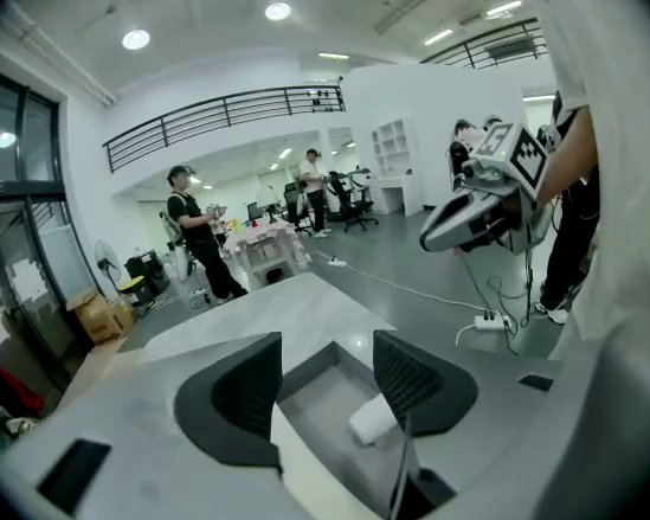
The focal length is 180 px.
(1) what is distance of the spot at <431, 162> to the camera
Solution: ~2.716 m
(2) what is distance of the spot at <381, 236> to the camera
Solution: ~2.641 m
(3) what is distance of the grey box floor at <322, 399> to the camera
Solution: ~0.230 m
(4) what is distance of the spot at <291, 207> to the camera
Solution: ~3.698 m
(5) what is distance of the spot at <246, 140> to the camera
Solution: ~3.199 m
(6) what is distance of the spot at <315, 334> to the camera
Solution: ~0.363 m
